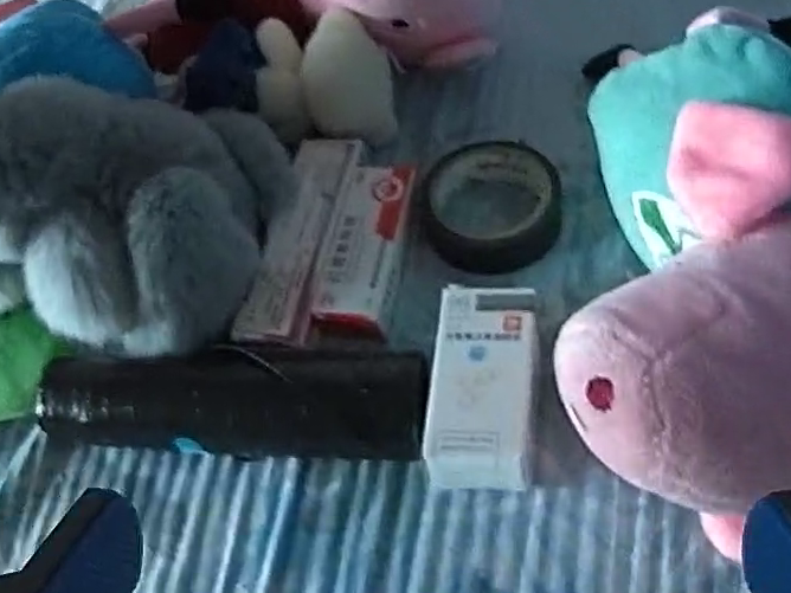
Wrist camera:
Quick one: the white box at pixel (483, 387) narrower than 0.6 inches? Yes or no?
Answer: no
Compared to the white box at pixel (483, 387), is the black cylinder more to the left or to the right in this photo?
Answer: left
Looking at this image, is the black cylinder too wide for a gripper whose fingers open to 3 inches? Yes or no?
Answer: no
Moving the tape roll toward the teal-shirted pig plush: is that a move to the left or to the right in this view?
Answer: right
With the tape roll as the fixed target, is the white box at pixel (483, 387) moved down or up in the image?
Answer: up
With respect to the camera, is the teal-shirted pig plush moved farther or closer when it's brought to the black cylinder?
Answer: farther
